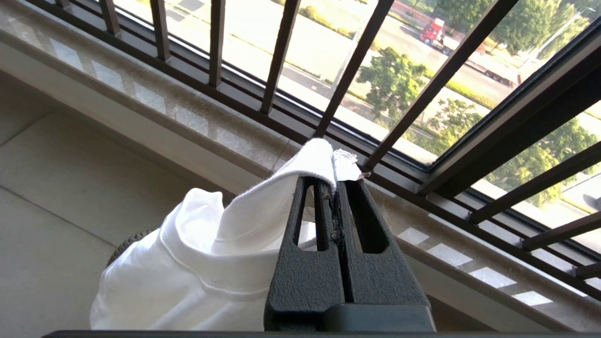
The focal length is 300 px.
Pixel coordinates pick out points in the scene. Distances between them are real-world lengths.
Operator: How far does point x=476, y=162 sit from point x=381, y=46? Round it. Say it as you would aloud.
Robot: eleven inches
Operator: Tell me the distance from the viewpoint to point x=526, y=228. Round it. Say it as you would aloud.
Robot: twenty-six inches
Operator: Check whether the distance from the camera to point x=381, y=46 exceeds 49 inches.
Robot: nope
Operator: Work out how far point x=409, y=168 is from the camera's viewpoint. Round it. Say it as you would aloud.
Robot: twenty-seven inches
Operator: Estimate the real-world distance between point x=409, y=168 and point x=526, y=228. Round it. Say it as you would aloud.
Robot: eleven inches
